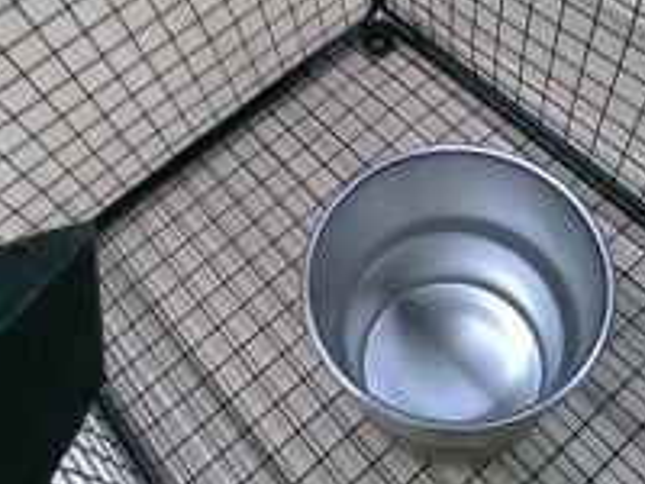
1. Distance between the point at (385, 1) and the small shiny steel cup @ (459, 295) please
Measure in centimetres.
15.6 centimeters
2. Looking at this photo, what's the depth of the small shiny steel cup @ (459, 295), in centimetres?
26.4 centimeters
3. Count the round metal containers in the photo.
There is one round metal container.
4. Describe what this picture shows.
An empty, shiny silver metal container stands in the corner of a black wire mesh basket or cage, with a dark object at the left edge.
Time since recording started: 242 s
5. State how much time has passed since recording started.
242 seconds have passed since recording started.
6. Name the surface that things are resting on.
A black wire mesh grid
